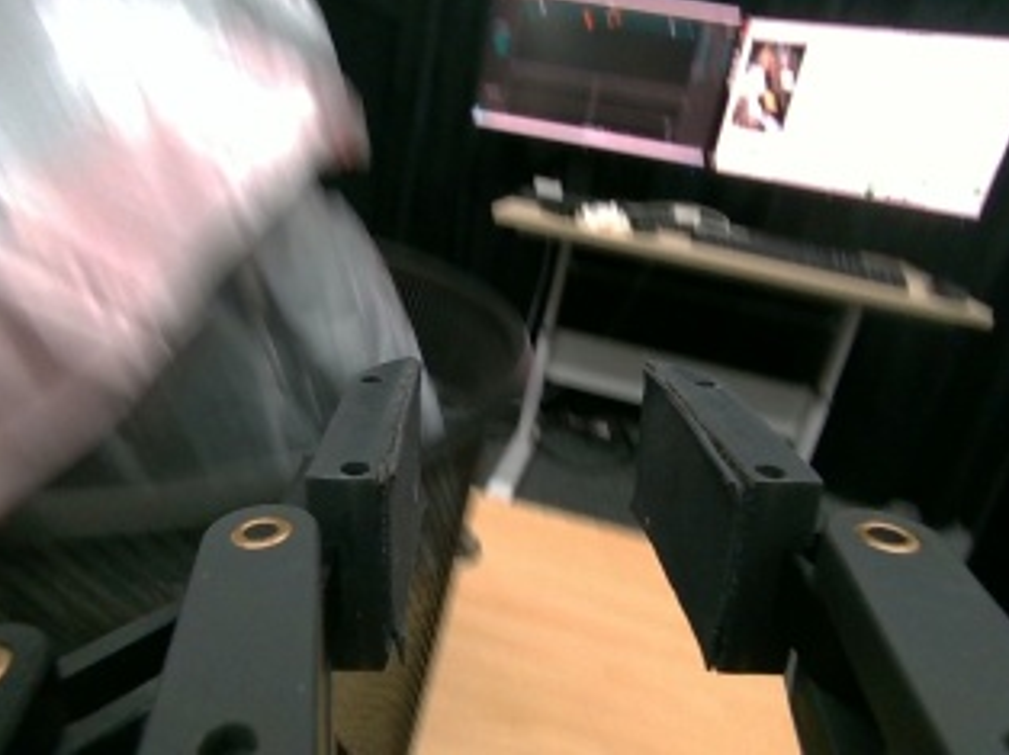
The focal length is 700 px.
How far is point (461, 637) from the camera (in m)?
0.461
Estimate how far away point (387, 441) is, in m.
0.078
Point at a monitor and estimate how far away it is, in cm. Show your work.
Position in the image: (605, 59)
Endpoints: (487, 45), (724, 88)
Apparent span = sqrt((724 - 487)^2 + (88 - 45)^2) = 241 px
Real span: about 58.6 cm
Distance = focal length * real span / apparent span = 700 * 58.6 / 241 = 170.2 cm
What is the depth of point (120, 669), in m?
0.062
